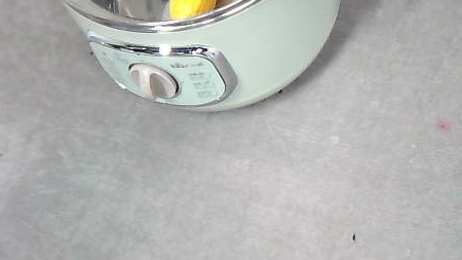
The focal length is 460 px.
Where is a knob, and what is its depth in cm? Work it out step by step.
Pixel: (156, 83)
Endpoints: (133, 81), (177, 81)
Apparent size = 177 - 133 = 44 px
True size: about 3.6 cm
Distance = focal length * true size / apparent size = 460 * 3.6 / 44 = 37.6 cm
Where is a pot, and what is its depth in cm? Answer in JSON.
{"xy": [223, 58], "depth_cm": 36.4}
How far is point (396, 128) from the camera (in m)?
0.43
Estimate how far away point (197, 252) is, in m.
0.42
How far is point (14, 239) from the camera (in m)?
0.45
